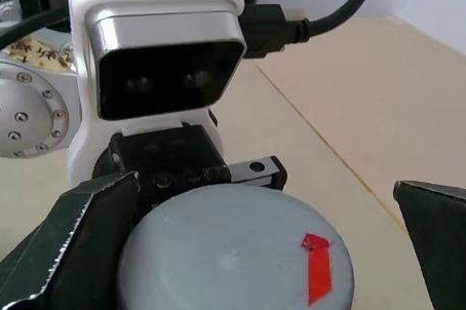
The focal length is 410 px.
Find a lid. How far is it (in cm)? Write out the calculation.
Location: (229, 276)
Endpoints: (121, 257), (352, 294)
Apparent size = sqrt((352 - 121)^2 + (294 - 257)^2) = 234 px
Real size ≈ 4.5 cm
Distance = focal length * real size / apparent size = 410 * 4.5 / 234 = 7.9 cm
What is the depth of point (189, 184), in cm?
13.5
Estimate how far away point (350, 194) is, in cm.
41.1
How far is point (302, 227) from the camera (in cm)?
9.1
